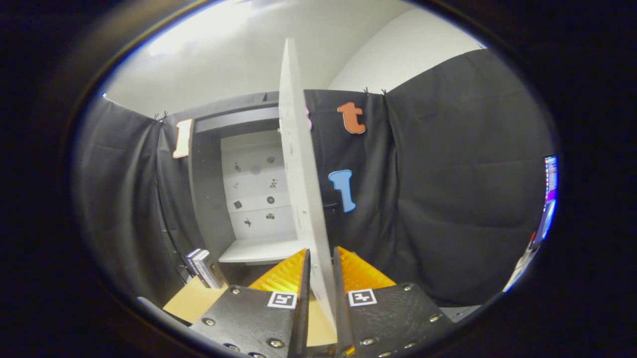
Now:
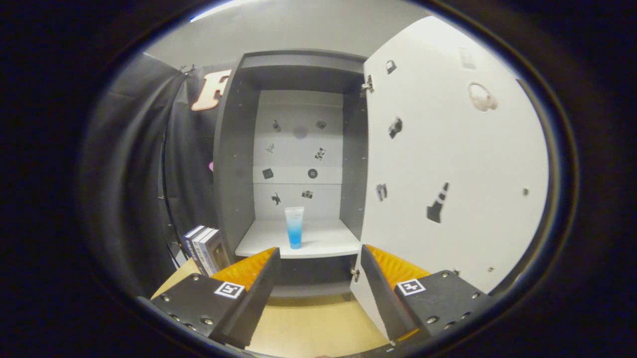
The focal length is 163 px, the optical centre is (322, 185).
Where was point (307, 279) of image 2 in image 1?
hidden
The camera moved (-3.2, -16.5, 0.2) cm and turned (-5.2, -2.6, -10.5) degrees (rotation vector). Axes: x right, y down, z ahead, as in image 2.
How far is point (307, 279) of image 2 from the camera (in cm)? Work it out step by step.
In image 1: hidden, so can't triangulate
Depth by eye ≈ 49.0 cm
